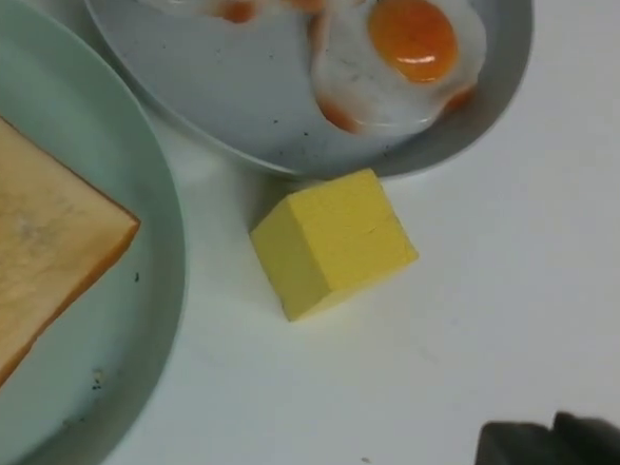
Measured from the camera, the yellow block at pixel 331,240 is 30.5 cm away.
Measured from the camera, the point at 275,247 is 31.8 cm away.
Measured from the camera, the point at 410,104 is 37.3 cm away.
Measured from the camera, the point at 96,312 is 29.9 cm away.
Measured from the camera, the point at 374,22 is 37.9 cm away.
